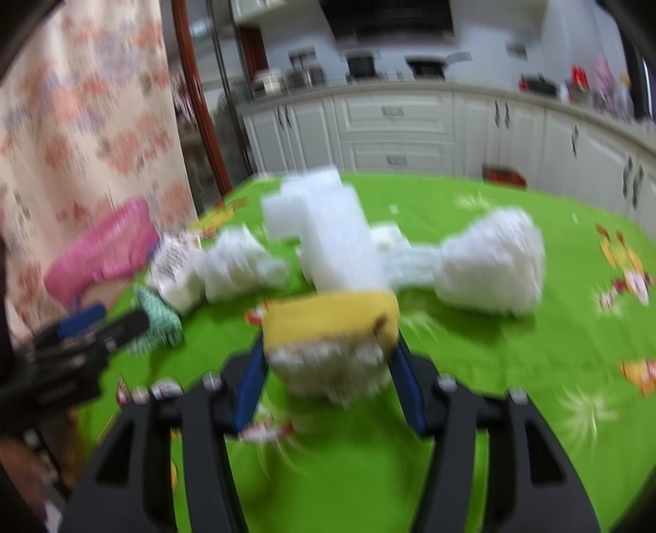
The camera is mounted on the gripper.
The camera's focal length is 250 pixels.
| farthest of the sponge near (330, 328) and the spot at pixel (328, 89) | the spot at pixel (328, 89) |
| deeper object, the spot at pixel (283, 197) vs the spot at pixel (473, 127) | the spot at pixel (473, 127) |
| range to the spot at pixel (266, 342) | 3.9 inches |
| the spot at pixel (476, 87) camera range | 37.0 inches |
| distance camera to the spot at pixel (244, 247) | 7.7 inches |
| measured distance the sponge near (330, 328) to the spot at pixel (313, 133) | 68.8 inches |
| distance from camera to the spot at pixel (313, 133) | 61.0 inches |
